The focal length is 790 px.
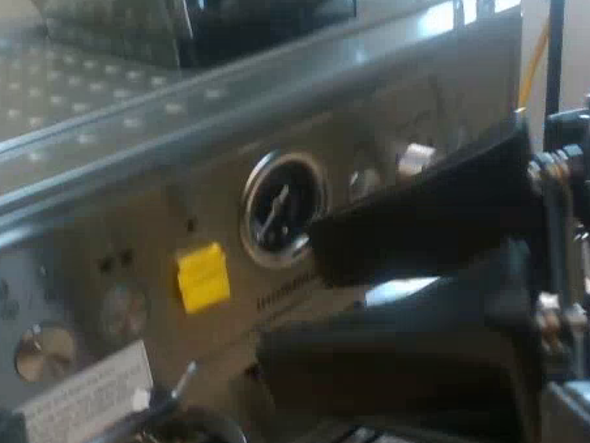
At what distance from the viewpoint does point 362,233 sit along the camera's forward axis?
251 mm

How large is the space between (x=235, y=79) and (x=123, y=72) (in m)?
0.064

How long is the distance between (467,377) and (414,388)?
0.046 ft

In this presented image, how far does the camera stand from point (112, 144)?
25.7cm

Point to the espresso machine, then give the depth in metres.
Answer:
[93, 196], 0.242 metres

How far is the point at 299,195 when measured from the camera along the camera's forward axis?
30.9cm

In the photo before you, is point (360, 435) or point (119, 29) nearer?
point (119, 29)

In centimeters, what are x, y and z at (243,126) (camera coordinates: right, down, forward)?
(-1.8, -3.4, 28.2)

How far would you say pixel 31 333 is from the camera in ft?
0.778

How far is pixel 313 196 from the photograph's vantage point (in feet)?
1.029

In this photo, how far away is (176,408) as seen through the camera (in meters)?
0.283

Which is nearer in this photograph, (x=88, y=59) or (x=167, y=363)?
(x=167, y=363)

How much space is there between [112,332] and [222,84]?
10.2 centimetres

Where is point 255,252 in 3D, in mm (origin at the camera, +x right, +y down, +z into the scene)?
(-15, 12, 296)

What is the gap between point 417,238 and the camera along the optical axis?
0.245 m

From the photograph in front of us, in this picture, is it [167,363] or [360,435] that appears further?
[360,435]

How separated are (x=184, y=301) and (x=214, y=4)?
0.142m

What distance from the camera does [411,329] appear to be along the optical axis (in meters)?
0.176
